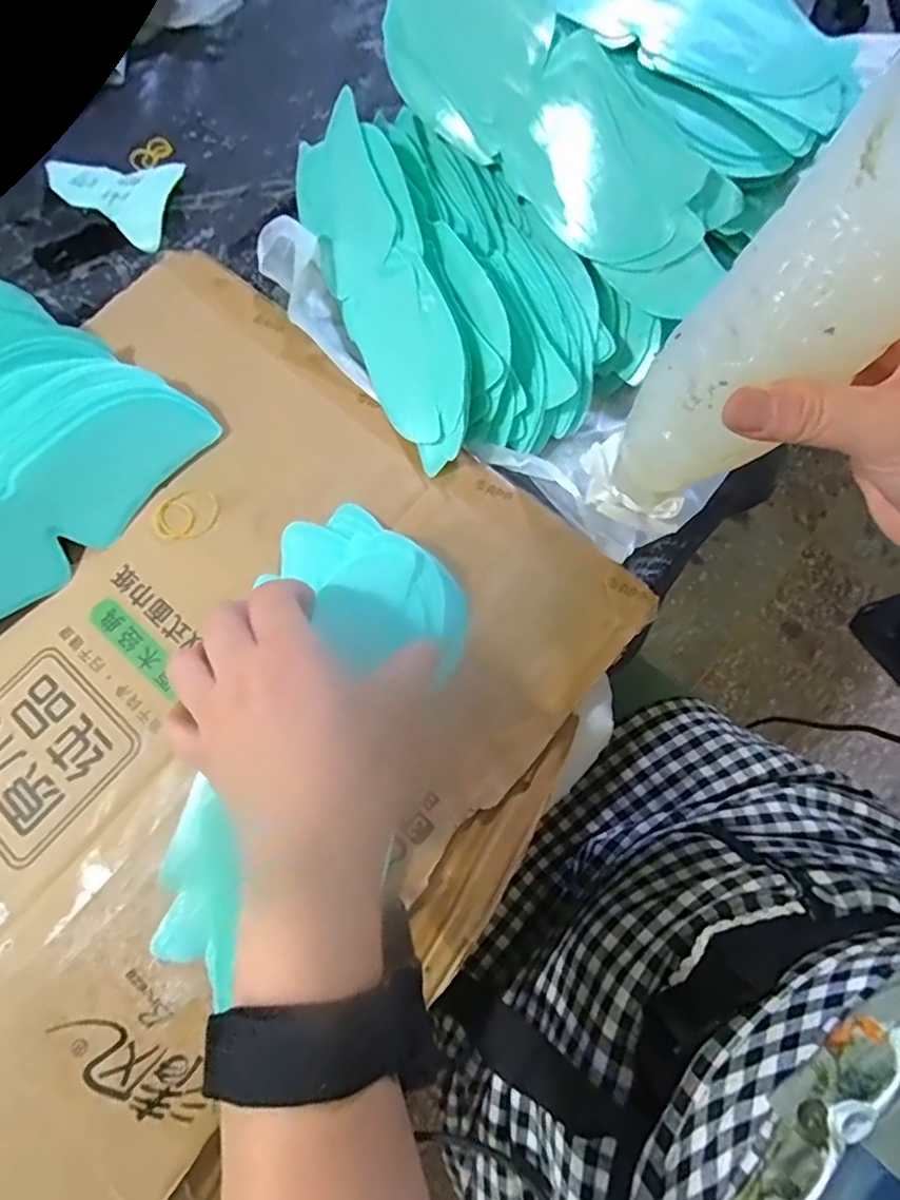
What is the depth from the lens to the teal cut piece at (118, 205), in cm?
43.7
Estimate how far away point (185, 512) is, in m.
0.35
